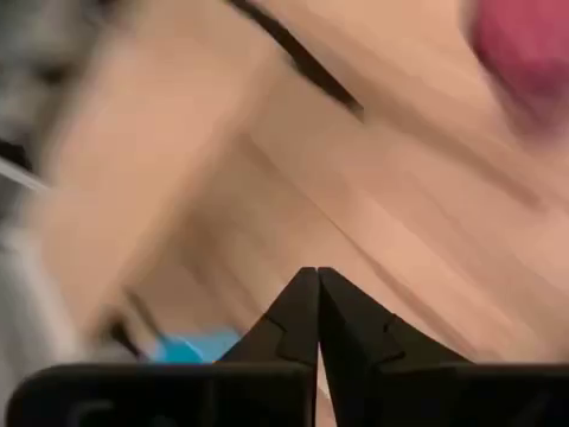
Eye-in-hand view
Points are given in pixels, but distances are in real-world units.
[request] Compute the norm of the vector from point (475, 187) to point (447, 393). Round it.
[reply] Just about 34 centimetres.
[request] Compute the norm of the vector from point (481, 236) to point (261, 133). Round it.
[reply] Just about 27 centimetres.
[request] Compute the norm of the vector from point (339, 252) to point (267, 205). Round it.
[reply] Just about 10 centimetres.
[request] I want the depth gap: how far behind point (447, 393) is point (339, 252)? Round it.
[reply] 35 centimetres behind.
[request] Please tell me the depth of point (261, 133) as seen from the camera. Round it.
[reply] Close to 46 centimetres.
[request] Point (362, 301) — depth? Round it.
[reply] Somewhere near 8 centimetres.
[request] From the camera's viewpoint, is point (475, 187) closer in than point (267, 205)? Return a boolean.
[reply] true
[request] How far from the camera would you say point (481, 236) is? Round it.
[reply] Maybe 33 centimetres.
